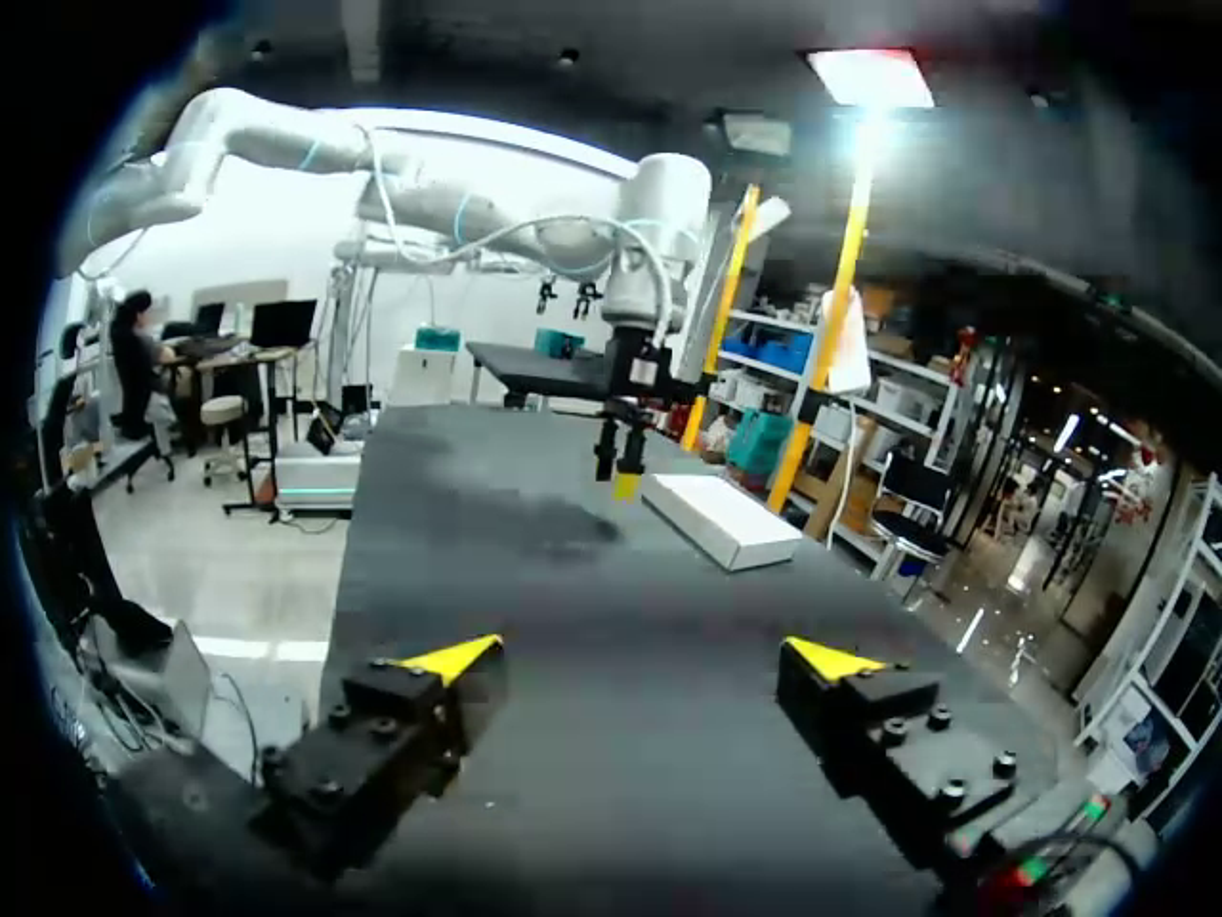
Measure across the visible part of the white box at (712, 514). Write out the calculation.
Actual size ≈ 22.8 cm
Edges: (655, 474), (778, 561)
Apparent size = √((778 − 655)² + (561 − 474)²) = 151 px
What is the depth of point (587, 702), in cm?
26.2
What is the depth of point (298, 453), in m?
1.289
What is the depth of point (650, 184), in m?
0.368
